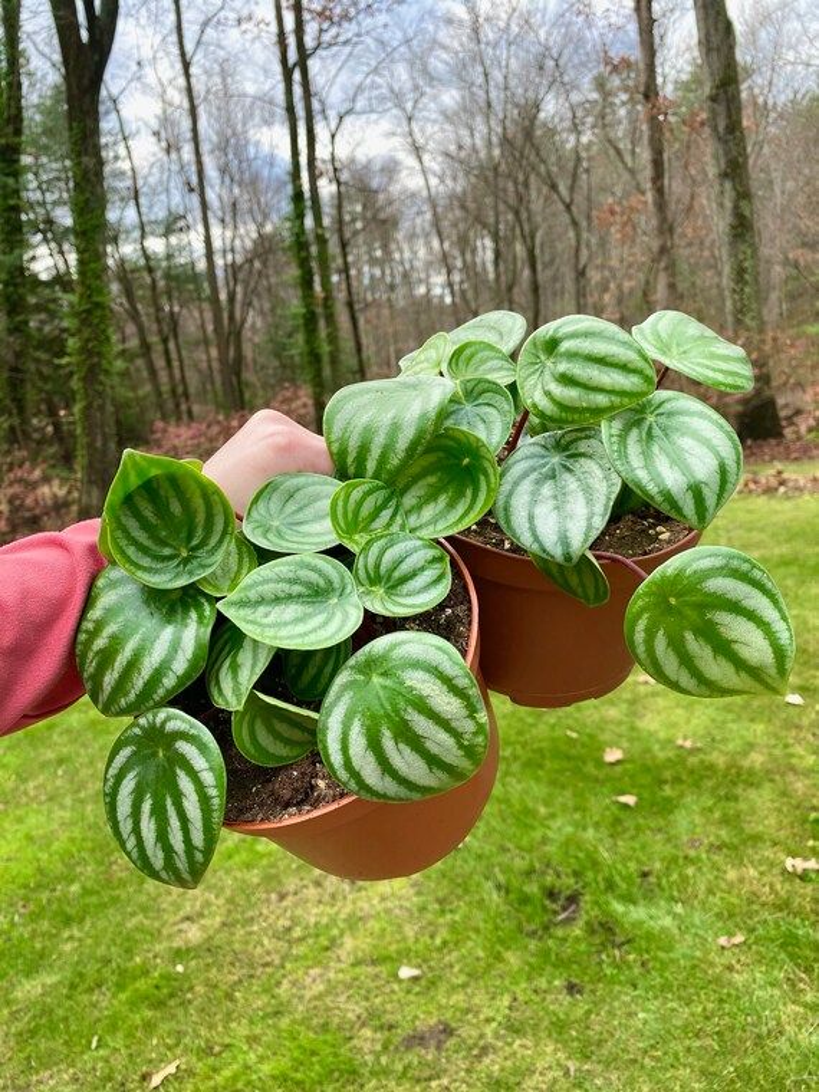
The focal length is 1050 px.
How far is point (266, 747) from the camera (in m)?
0.475
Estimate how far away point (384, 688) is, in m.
0.432
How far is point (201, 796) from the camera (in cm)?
44.9
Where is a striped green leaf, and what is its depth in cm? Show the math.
Location: (165, 796)
Edges: (160, 709), (173, 885)
Span in pixels = √((173 - 160)² + (885 - 709)²) = 176 px
True span ≈ 7.7 cm
Depth = focal length · true span / span in pixels = 1050 · 7.7 / 176 = 45.9 cm
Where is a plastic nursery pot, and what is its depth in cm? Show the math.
Location: (391, 825)
Edges: (322, 871), (492, 713)
Span in pixels = √((492 - 322)² + (871 - 713)²) = 232 px
True span ≈ 11.7 cm
Depth = focal length · true span / span in pixels = 1050 · 11.7 / 232 = 53.0 cm
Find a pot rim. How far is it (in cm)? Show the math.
Location: (352, 798)
Edges: (280, 829), (476, 594)
Span in pixels = √((476 - 280)² + (829 - 594)²) = 306 px
True span ≈ 14.2 cm
Depth = focal length · true span / span in pixels = 1050 · 14.2 / 306 = 48.7 cm
